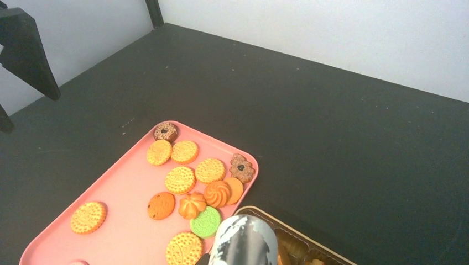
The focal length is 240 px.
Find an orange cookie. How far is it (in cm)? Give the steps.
Position in the image: (180, 181)
Edges: (165, 185), (194, 175)
Apparent span = sqrt((194 - 165)^2 + (185 - 175)^2) = 31 px
Real span: about 4.6 cm
Distance = focal length * real span / apparent span = 240 * 4.6 / 31 = 35.6 cm
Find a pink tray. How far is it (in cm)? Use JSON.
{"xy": [129, 241], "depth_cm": 32.9}
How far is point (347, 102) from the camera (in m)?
0.481
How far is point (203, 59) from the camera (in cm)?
62.7
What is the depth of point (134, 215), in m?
0.354
